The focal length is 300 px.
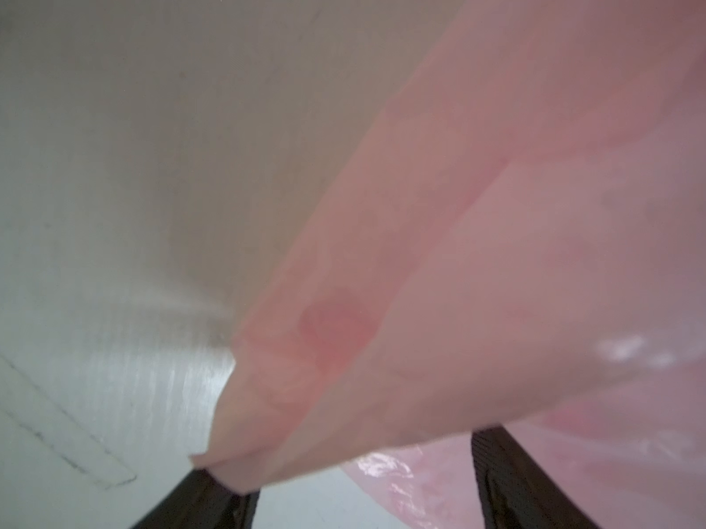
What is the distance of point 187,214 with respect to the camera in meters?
0.103

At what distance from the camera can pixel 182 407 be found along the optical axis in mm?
118

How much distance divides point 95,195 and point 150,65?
4.1cm

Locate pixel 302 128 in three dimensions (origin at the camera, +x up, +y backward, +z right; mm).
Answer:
(44, -104, -17)

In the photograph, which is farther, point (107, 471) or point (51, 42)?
point (107, 471)

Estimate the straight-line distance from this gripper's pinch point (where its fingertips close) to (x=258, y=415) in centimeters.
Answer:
5.2

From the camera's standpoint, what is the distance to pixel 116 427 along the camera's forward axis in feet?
0.376

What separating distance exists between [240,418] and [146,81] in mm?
115

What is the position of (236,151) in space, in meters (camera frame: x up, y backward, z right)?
(0.035, -0.101, -0.039)

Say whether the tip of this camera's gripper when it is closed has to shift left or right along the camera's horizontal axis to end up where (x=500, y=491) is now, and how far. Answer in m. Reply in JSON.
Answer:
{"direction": "right", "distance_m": 0.032}

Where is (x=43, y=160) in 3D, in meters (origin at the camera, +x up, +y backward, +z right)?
(0.028, -0.091, -0.090)

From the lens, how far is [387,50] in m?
0.103

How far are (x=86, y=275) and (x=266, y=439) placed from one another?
0.258 ft

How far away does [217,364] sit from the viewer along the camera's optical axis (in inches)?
4.62

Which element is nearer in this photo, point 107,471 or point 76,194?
point 76,194

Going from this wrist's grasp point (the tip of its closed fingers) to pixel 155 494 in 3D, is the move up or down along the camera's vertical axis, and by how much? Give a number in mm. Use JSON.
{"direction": "down", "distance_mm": 37}

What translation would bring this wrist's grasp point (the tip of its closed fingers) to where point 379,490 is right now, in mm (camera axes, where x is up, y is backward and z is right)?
(-57, -54, 8)

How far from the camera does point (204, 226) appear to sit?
0.105 meters

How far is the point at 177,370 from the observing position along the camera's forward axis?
0.376ft

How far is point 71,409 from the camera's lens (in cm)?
11.0

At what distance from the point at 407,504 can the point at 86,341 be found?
6.22 inches

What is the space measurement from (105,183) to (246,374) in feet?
0.252

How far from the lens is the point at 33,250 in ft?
0.314

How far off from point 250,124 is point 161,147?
2.8cm
